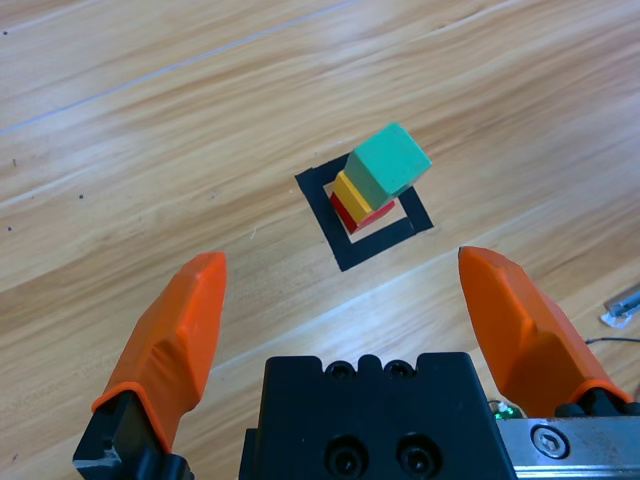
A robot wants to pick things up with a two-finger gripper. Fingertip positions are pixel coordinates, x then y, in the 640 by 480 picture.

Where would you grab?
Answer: [[347, 137], [405, 216]]

